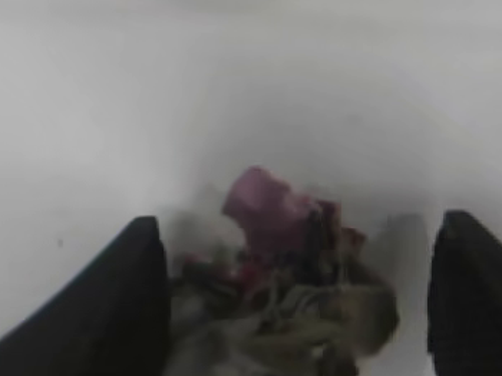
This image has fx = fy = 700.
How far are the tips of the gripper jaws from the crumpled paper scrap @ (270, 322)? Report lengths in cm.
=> 1.5 centimetres.
